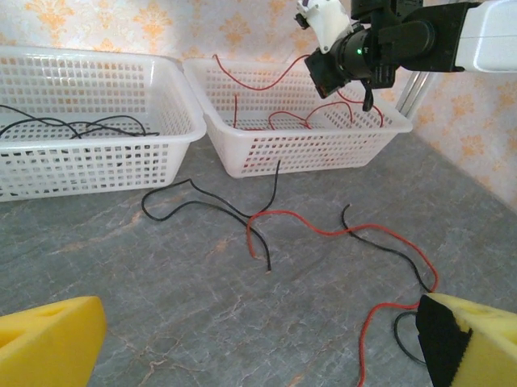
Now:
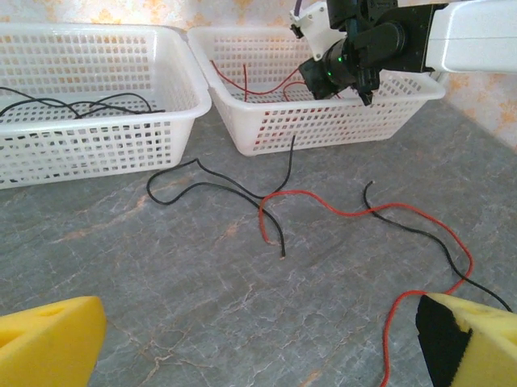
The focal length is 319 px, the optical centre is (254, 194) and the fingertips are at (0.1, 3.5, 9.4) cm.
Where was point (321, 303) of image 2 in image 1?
[304, 313]
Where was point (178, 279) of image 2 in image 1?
[172, 290]
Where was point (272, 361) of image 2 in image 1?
[259, 366]
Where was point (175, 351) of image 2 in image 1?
[169, 356]
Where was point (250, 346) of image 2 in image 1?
[238, 352]
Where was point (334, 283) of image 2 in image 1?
[315, 295]
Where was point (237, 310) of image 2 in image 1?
[226, 319]
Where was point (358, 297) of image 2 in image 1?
[336, 308]
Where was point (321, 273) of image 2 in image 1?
[303, 286]
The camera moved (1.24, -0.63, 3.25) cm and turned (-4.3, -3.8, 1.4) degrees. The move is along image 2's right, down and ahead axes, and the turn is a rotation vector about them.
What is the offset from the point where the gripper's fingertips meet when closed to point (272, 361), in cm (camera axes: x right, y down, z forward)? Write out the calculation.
In image 1: (259, 366)
Lens distortion: small
Without the rotation = (259, 366) rotated by (4.3, 3.8, -1.4) degrees = (283, 336)
Disparity in y = 336 - 361 = -25 px
Pixels from centre = 336 - 194 = 142 px
Depth = (focal length * move down - pixels from centre * move ahead) / disparity = (319 * (-0.63) - 142 * 3.25) / (-25) = (-200.97 - 461.5) / (-25) = -662.47 / (-25) = 26.5 cm
Right of the camera ~ 1.5 cm
Down from the camera ~ 14.1 cm
From the fingertips = (right, down, depth) - fingertips = (1.5, 14.1, 26.5) - (0.1, 3.5, 9.4) = (1.4, 10.6, 17.1) cm
Between the fingers? no
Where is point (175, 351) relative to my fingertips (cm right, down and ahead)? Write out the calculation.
In image 1: (169, 356)
Lens distortion: small
Without the rotation = (169, 356) rotated by (4.3, 3.8, -1.4) degrees = (197, 327)
Disparity in y = 327 - 351 = -24 px
Pixels from centre = 327 - 194 = 133 px
Depth = (focal length * move down - pixels from centre * move ahead) / disparity = (319 * (-0.63) - 133 * 3.25) / (-24) = (-200.97 - 432.25) / (-24) = -633.22 / (-24) = 26.4 cm
Right of the camera ~ -6.6 cm
Down from the camera ~ 13.2 cm
From the fingertips = (right, down, depth) - fingertips = (-6.6, 13.2, 26.4) - (0.1, 3.5, 9.4) = (-6.7, 9.7, 17.0) cm
Between the fingers? no
